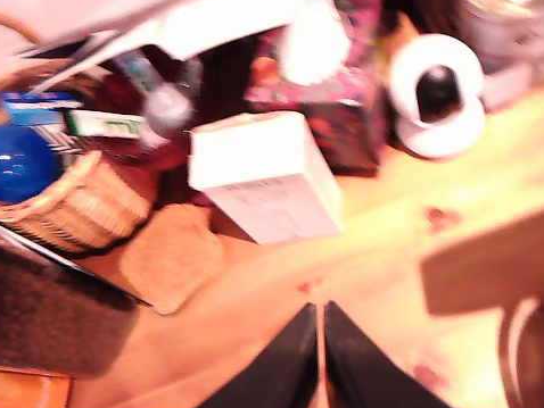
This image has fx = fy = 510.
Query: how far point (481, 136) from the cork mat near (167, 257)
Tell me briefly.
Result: 0.338 metres or so.
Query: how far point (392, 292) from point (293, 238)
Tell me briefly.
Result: 0.111 metres or so.
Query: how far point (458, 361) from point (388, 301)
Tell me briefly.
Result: 0.076 metres or so.
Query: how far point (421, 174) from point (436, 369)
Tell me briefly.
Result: 0.184 metres or so.
